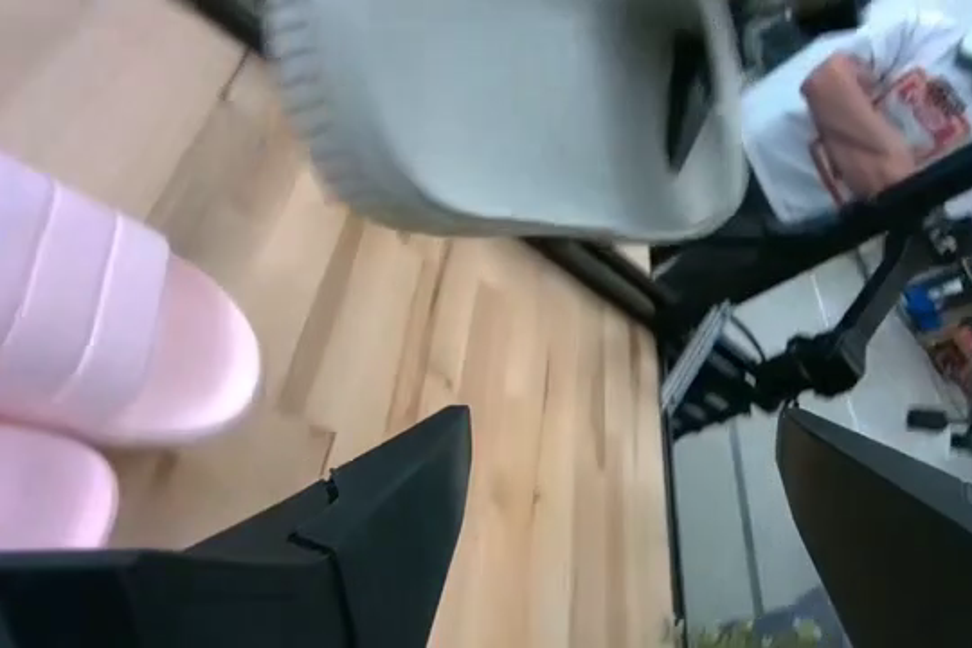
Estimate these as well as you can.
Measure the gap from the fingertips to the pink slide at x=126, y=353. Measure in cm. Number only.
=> 23.1
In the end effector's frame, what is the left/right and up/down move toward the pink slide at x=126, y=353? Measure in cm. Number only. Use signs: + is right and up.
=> (-19.4, -3.5)
